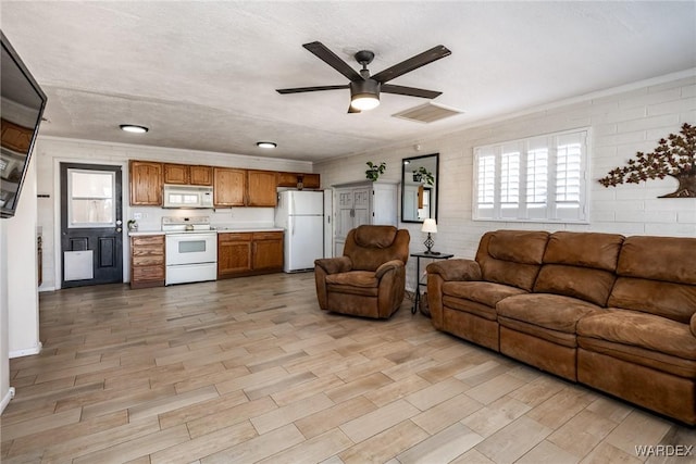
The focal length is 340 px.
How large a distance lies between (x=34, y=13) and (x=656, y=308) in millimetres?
4510

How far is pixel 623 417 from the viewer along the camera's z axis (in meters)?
2.10

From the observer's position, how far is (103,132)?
16.1ft

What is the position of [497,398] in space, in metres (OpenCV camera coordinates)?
(1.01, 1.12, 2.32)

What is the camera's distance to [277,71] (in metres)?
2.79

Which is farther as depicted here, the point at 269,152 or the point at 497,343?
the point at 269,152

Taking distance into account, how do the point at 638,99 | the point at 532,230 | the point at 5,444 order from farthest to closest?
the point at 532,230
the point at 638,99
the point at 5,444

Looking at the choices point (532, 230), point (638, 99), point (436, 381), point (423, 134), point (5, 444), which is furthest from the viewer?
point (423, 134)

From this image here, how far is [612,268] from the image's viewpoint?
285 centimetres

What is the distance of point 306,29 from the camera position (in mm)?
2166

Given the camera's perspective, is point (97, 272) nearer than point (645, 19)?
No

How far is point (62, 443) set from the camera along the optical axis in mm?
1849

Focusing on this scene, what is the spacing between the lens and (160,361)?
9.42 ft

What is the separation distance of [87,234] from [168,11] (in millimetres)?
5034

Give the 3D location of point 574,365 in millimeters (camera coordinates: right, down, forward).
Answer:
(1608, 948, 2432)

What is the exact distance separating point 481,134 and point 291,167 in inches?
175

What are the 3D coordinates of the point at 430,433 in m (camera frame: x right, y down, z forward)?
(0.47, 1.15, 1.95)

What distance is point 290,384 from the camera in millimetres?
2506

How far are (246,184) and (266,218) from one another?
0.94 m

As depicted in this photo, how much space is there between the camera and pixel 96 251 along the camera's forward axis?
5.70 metres

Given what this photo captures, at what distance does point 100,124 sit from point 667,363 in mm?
6053

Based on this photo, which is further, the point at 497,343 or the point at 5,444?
the point at 497,343

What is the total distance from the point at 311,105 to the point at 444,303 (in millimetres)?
2513
